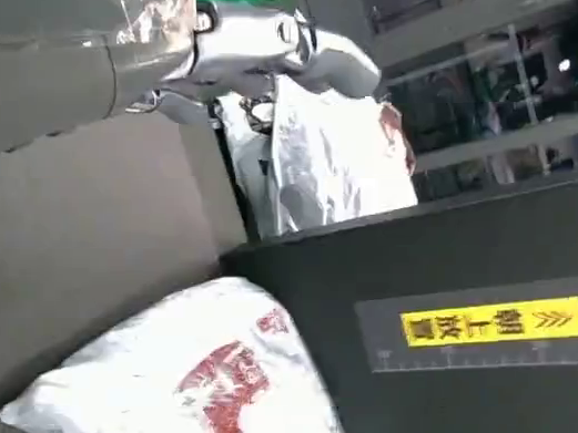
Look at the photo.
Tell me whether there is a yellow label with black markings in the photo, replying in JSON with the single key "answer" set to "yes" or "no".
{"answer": "yes"}

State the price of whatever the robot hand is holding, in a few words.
Can't tell from the photo.

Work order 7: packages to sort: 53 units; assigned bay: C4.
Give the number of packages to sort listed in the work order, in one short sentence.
The work order lists 53 units to sort.

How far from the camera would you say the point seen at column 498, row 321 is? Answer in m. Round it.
~0.30 metres

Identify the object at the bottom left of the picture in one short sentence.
It is a white plastic package with red printing on it.

